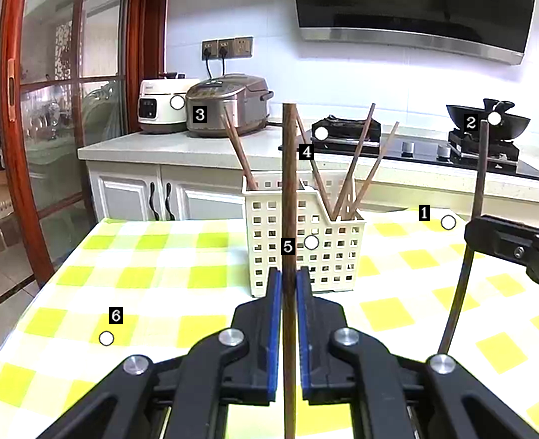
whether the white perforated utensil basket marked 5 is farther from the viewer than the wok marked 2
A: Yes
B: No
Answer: B
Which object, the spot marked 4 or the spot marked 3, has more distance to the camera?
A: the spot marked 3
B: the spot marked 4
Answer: A
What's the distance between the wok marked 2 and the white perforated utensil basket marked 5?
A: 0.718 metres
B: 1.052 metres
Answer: A
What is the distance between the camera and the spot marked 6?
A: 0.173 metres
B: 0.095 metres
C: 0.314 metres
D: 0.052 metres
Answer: C
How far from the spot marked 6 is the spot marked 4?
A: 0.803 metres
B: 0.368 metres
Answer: A
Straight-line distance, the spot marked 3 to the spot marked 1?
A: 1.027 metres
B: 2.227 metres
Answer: A
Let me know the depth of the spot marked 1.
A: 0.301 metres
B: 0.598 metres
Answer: B
